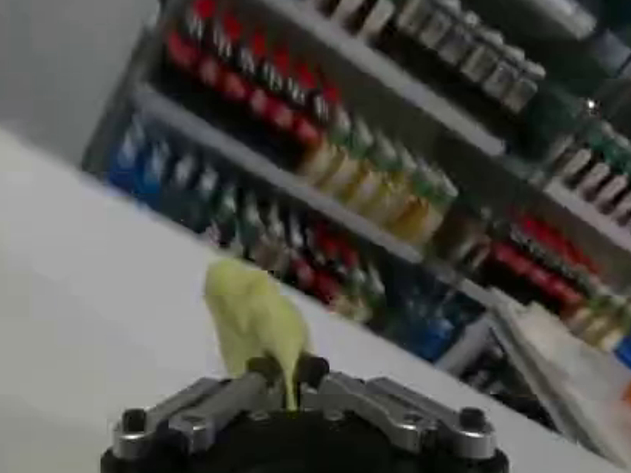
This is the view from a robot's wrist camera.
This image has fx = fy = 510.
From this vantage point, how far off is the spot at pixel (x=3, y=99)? approximately 170 centimeters
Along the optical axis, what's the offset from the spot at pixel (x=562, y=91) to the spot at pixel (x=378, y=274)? approximately 27 centimeters
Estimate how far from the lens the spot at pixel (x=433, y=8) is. approximately 126 centimeters
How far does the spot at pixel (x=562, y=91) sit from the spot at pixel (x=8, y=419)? approximately 141 centimeters
